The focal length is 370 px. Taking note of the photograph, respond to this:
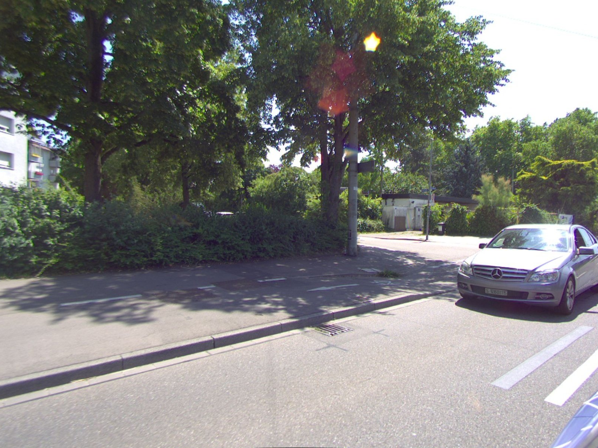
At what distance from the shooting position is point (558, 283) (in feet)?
19.3

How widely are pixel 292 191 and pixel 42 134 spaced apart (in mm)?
28341

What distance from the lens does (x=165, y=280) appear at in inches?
290

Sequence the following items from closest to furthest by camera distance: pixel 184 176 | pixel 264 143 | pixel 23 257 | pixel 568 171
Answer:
1. pixel 23 257
2. pixel 264 143
3. pixel 184 176
4. pixel 568 171

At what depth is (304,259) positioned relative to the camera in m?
11.2

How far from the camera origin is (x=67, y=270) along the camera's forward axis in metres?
7.71

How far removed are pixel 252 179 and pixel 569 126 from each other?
55650 millimetres

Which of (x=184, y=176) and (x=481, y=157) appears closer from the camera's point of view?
(x=184, y=176)

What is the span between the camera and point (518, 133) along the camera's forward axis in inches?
3038

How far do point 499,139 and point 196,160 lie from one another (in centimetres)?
7280

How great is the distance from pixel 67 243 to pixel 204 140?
8965 millimetres

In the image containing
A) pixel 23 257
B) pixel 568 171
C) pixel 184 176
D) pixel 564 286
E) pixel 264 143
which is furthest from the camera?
pixel 568 171

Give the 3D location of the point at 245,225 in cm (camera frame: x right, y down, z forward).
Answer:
(-157, 4, 1082)

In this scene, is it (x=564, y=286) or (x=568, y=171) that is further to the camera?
(x=568, y=171)

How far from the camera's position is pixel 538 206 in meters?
26.6

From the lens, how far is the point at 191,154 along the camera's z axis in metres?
15.7

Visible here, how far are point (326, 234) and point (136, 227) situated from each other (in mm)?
6867

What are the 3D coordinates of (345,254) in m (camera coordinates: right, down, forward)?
(1.65, 1.02, 13.09)

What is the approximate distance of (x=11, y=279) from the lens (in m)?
7.09

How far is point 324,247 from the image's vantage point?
42.0 ft

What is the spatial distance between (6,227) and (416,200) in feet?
112

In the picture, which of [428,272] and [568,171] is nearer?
[428,272]

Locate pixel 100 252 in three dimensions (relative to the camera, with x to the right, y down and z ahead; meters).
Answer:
(-4.32, 0.59, 8.06)
